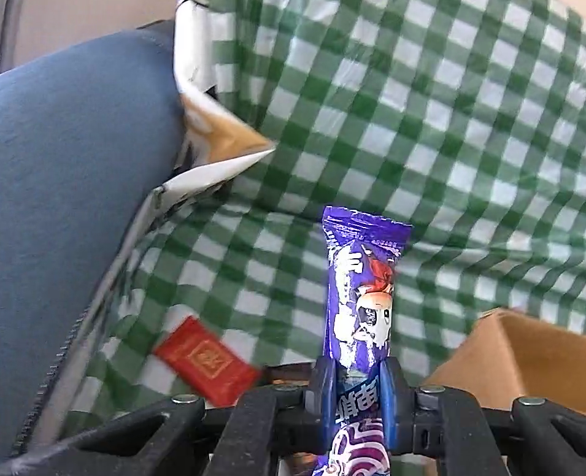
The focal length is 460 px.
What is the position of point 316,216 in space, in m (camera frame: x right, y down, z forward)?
(0.030, -0.027, 0.575)

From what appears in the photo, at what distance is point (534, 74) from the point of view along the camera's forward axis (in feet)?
1.69

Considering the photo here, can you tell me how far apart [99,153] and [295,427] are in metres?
0.29

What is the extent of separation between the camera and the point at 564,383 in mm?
410

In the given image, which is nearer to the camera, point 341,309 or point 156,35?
point 341,309

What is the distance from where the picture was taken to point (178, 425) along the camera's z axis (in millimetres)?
84

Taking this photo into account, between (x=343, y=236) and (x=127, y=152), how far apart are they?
0.26m

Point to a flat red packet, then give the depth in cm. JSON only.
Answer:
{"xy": [204, 364], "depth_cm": 36.1}

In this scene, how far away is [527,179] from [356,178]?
233mm

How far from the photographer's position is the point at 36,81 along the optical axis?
0.32 metres

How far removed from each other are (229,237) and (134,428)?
1.444ft

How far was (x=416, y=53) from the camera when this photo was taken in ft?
1.65

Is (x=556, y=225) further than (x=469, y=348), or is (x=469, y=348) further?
(x=556, y=225)

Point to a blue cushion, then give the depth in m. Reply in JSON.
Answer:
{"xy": [3, 215], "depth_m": 0.220}

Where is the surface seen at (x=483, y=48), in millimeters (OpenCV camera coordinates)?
(233, -245, 508)

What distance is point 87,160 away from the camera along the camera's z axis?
1.003 feet

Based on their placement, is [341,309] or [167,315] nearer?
[341,309]

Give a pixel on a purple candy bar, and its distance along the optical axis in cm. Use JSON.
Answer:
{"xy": [359, 332], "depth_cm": 15.2}

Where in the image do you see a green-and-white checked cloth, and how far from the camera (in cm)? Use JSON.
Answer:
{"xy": [495, 123], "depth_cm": 53.0}

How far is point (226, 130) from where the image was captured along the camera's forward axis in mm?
435

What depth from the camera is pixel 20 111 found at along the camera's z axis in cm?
27.6
